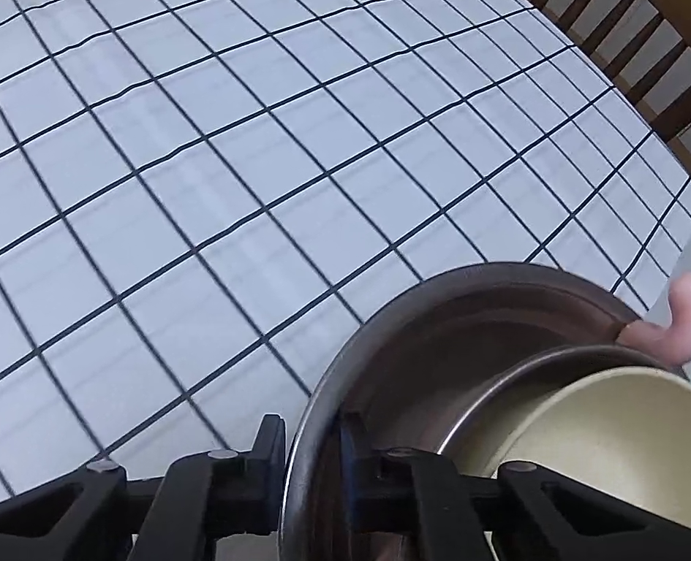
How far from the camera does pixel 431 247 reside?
0.852 ft

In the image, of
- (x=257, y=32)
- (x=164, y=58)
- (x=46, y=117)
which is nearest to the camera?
(x=46, y=117)

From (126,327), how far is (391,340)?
0.347 feet

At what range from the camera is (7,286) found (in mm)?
189

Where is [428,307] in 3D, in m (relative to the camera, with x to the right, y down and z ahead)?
(0.025, 0.008, 0.165)

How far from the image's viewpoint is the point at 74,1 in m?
0.26

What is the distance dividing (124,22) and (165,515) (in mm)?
280

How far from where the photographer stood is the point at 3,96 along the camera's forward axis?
8.80 inches

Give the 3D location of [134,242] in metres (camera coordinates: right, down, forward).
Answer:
(-0.087, -0.016, 0.215)

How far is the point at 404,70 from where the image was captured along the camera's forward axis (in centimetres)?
31.1

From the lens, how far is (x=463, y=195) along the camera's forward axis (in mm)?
280

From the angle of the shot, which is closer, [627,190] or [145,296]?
[145,296]

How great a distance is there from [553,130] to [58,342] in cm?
31.1

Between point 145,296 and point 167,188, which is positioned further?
point 167,188

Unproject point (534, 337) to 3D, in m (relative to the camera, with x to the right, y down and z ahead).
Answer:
(0.064, 0.019, 0.178)

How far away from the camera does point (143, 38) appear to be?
0.26 metres

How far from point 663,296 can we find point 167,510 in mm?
321

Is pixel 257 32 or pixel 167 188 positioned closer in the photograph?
pixel 167 188

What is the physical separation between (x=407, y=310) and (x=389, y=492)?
0.239ft

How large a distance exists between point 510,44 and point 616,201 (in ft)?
0.46

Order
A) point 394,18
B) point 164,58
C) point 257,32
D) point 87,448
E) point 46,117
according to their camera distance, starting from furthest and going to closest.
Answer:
point 394,18
point 257,32
point 164,58
point 46,117
point 87,448

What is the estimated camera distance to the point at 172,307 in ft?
0.68

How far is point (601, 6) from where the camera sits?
5.012 ft
